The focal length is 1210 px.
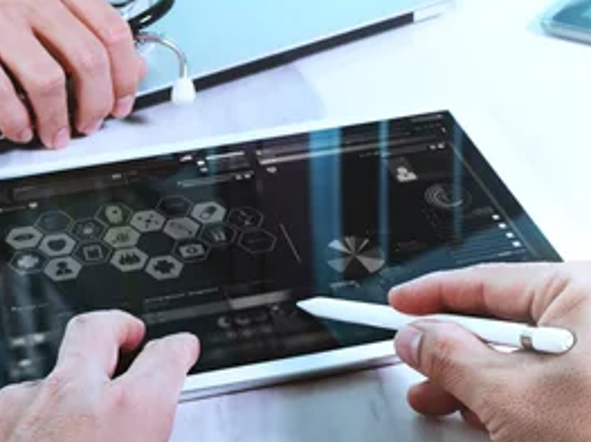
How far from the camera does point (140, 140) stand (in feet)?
2.69

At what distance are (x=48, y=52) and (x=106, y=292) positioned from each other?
0.71 ft

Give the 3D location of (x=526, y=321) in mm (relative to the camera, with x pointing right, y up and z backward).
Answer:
(115, -50, -601)

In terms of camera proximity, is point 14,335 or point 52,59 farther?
point 52,59

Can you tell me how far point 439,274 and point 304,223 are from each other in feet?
0.38

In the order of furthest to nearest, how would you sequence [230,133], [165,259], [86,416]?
[230,133] > [165,259] > [86,416]

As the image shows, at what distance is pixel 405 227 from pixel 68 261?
0.19 m

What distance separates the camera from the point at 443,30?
37.2 inches

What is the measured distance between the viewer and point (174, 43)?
88 centimetres

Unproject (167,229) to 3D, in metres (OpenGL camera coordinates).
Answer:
(-0.08, -0.01, -0.71)

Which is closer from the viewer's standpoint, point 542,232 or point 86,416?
point 86,416

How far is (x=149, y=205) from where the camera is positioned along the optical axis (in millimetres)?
734

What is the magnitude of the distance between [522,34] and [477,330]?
42 cm

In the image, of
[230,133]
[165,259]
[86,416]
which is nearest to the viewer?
[86,416]

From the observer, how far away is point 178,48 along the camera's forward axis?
87 centimetres

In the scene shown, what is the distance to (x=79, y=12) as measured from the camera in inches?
32.1

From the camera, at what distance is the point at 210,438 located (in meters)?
0.58

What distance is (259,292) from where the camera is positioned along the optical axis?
0.66m

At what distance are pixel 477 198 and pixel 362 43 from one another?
24 centimetres

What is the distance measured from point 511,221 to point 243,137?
0.19m

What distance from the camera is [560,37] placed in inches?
36.7

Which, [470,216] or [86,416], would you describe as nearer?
[86,416]

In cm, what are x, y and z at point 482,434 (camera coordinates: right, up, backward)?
(9, -10, -58)
